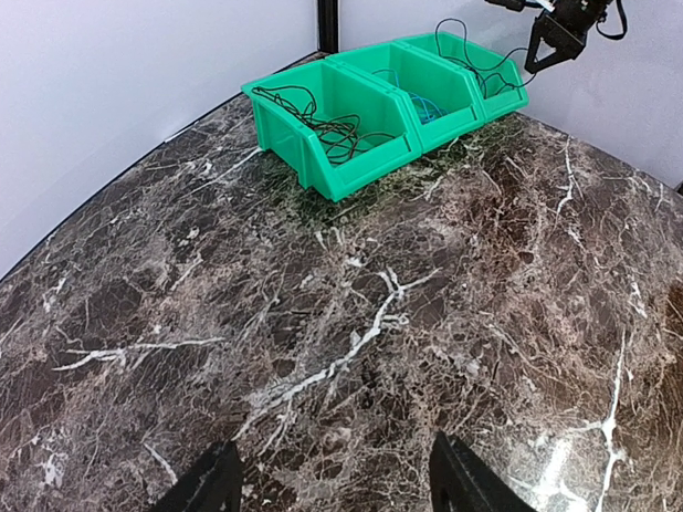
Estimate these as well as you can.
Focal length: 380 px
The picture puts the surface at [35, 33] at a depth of 10 inches.
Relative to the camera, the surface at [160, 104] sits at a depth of 18 inches.
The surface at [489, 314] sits 12 inches from the camera.
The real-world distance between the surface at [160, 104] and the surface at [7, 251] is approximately 11 inches.
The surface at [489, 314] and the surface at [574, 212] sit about 8 inches from each other.
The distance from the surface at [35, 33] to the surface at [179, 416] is 16 inches.
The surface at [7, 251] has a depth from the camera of 13 inches.
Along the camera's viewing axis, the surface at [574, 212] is 15 inches out.
